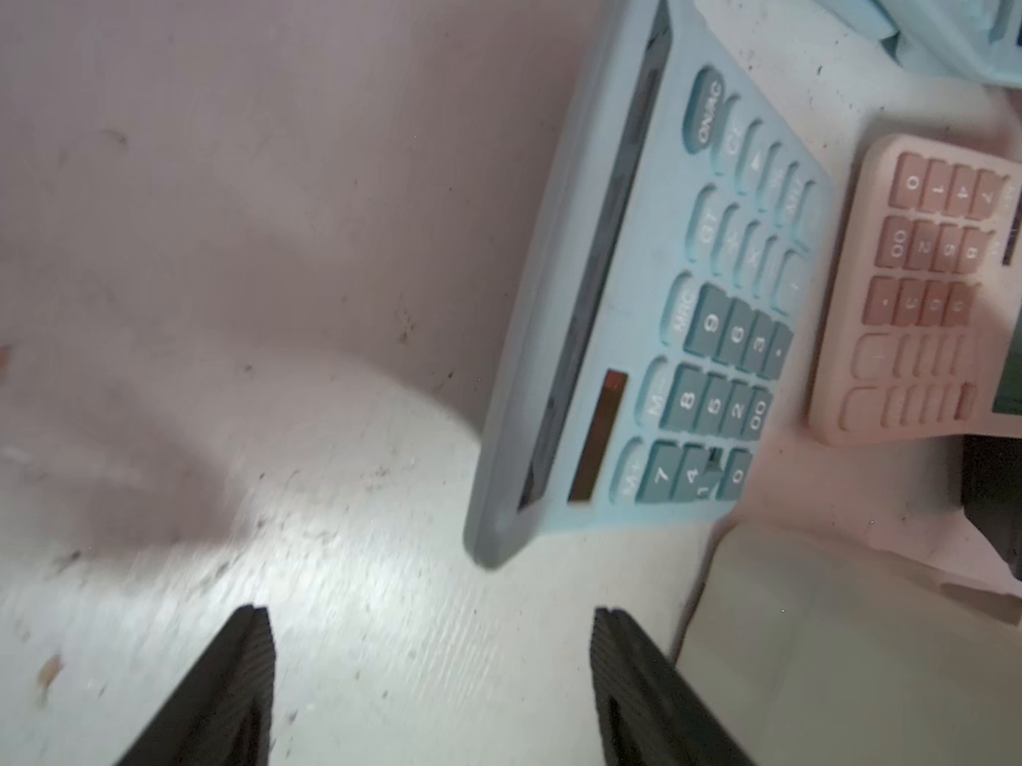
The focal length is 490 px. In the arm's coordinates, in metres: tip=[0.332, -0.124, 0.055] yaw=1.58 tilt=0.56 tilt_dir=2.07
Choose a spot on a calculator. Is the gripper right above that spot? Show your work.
Calculator: pixel (978, 237)
Where the gripper would land: (388, 535)
Error right in the image ≈ 0.254 m
Error up in the image ≈ 0.072 m
Image right, in the arm's axes = (cos(yaw), sin(yaw)) = (cos(1.58), sin(1.58)) = (-0.009, 1.000)
Image up, in the arm's axes = (-sin(yaw), cos(yaw)) = (-1.000, -0.009)
Move = error right × image right + error up × image up = 0.254 × (-0.009, 1.000) + 0.072 × (-1.000, -0.009) = (-0.074, 0.253) m
Target = tip + move = (0.332, -0.124) + (-0.074, 0.253) = (0.258, 0.129) m
Distance to move = √((-0.074)² + 0.253²) = 0.264 m
Lined up (within 0.02 m)? 0.264 ≥ 0.02, so no
